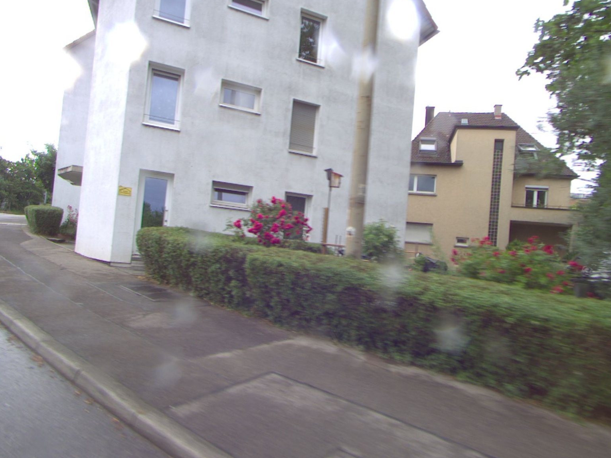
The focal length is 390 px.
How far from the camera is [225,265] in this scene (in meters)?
6.46

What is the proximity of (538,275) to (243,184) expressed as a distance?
7996 millimetres

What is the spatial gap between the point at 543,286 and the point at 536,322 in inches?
86.8

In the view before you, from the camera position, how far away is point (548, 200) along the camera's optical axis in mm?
24713

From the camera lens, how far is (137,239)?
34.6 ft

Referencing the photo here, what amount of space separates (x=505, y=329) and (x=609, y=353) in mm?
838

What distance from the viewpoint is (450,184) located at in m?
24.4

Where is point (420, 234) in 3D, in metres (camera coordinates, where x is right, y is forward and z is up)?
(7.32, 24.77, -0.35)

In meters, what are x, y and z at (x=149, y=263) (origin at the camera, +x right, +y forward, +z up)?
(-3.39, 8.71, -0.72)

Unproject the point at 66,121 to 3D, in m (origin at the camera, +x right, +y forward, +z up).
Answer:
(-13.05, 22.20, 5.63)

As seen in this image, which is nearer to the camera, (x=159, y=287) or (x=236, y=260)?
(x=236, y=260)

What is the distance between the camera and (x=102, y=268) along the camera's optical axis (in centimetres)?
942

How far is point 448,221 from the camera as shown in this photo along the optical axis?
2428 centimetres

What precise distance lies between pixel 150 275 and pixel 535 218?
73.9 ft

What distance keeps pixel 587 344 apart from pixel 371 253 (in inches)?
132

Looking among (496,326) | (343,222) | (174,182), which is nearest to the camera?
(496,326)

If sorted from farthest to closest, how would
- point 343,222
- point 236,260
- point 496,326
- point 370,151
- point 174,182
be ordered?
1. point 343,222
2. point 174,182
3. point 236,260
4. point 370,151
5. point 496,326

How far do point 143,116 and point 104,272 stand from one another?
4.04m

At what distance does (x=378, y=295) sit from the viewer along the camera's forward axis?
15.3 ft

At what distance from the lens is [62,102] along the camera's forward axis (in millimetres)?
22143

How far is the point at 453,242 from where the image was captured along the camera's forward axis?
24.1 meters

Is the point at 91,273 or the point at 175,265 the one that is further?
the point at 91,273

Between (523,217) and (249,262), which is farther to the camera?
(523,217)
